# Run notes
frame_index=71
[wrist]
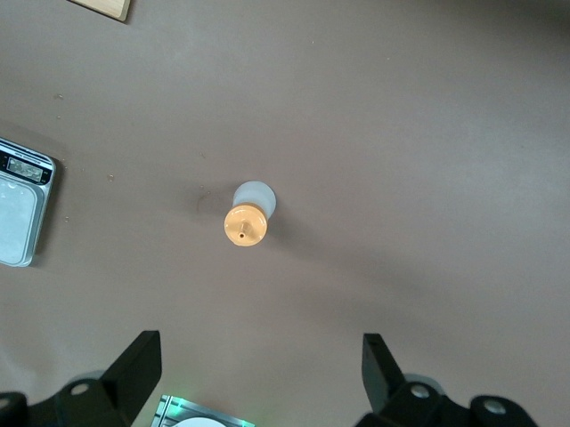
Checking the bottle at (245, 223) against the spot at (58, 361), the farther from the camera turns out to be the spot at (58, 361).
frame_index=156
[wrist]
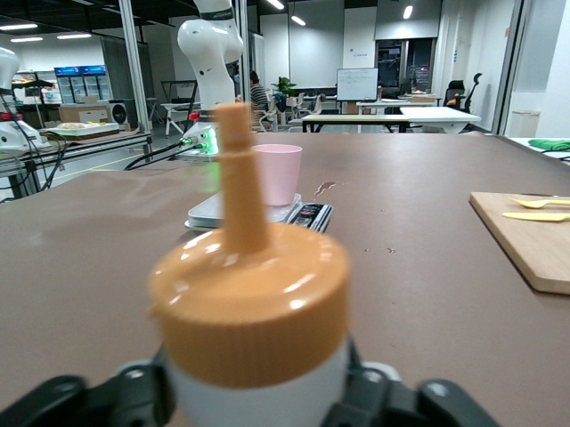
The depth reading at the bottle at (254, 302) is 3.4 inches.
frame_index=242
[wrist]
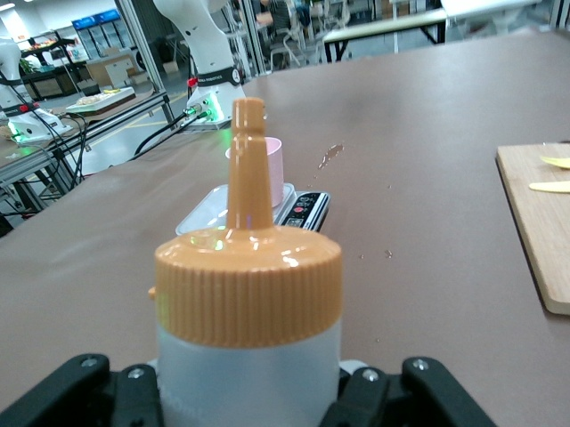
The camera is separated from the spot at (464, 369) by 11.0 inches.
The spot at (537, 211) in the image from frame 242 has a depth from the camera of 15.6 inches.
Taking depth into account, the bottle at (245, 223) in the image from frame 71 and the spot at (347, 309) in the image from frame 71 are 11.9 inches apart.
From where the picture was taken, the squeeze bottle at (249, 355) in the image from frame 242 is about 3.0 inches away.
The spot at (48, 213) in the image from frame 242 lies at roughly 28.6 inches from the camera.
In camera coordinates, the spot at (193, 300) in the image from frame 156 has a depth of 3.6 inches.
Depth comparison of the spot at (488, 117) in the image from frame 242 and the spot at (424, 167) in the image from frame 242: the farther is the spot at (488, 117) in the image from frame 242.
